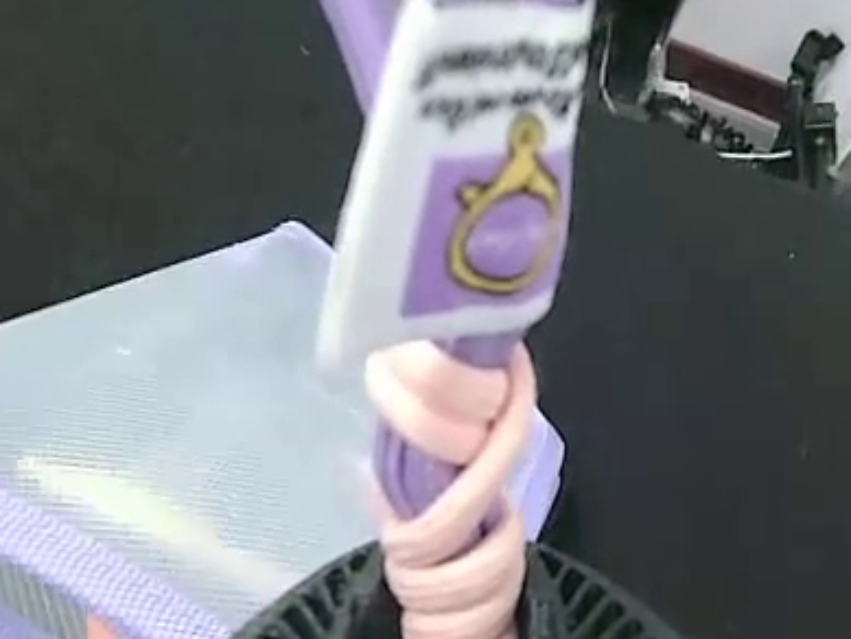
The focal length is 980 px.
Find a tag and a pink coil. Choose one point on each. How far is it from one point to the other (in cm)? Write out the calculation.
Tag: pixel (458, 178), depth ≈ 8.6 cm
Pink coil: pixel (458, 541), depth ≈ 11.1 cm
Gap across the image ≈ 3.5 cm
Depth gap = 11.1 − 8.6 = 2.5 cm
Total distance = √(gap across the image² + depth gap²) = √(3.5² + 2.5²) = 4.3 cm
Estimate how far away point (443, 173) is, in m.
0.085
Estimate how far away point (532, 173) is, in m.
0.090
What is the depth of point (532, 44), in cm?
8.2
